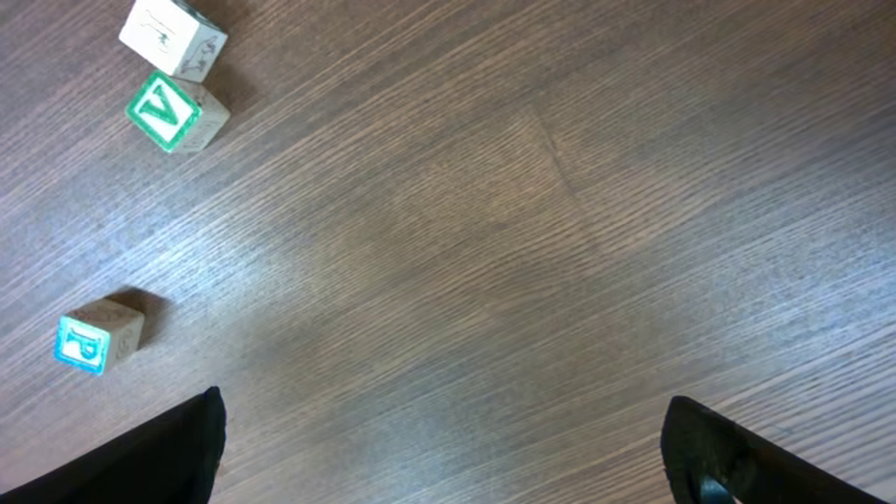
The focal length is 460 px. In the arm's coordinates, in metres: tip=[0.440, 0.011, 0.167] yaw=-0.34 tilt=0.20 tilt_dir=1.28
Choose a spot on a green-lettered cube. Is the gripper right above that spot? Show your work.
Green-lettered cube: at (175, 111)
Going straight down, the gripper lands at: (448, 243)
Gap right in the image ≈ -0.136 m
Gap up in the image ≈ 0.073 m
Image right, in the arm's axes = (cos(yaw), sin(yaw)) = (cos(-0.34), sin(-0.34)) = (0.943, -0.333)
Image up, in the arm's axes = (-sin(yaw), cos(yaw)) = (0.333, 0.943)
Move = gap right × image right + gap up × image up = -0.136 × (0.943, -0.333) + 0.073 × (0.333, 0.943) = (-0.104, 0.114) m
Goal = tip + move = (0.440, 0.011) + (-0.104, 0.114) = (0.336, 0.125) m
Length of the move = √((-0.104)² + 0.114²) = 0.154 m
Lined up (within 0.02 m)? 0.154 ≥ 0.02, so no
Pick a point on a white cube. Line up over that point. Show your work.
White cube: at (172, 35)
Going straight down, the gripper lands at: (448, 243)
Gap right in the image ≈ -0.132 m
Gap up in the image ≈ 0.107 m
Image right, in the arm's axes = (cos(yaw), sin(yaw)) = (cos(-0.34), sin(-0.34)) = (0.943, -0.333)
Image up, in the arm's axes = (-sin(yaw), cos(yaw)) = (0.333, 0.943)
Move = gap right × image right + gap up × image up = -0.132 × (0.943, -0.333) + 0.107 × (0.333, 0.943) = (-0.089, 0.145) m
Goal = tip + move = (0.440, 0.011) + (-0.089, 0.145) = (0.351, 0.156) m
Length of the move = √((-0.089)² + 0.145²) = 0.170 m
Lined up before moving (within 0.02 m)? 0.170 ≥ 0.02, so no
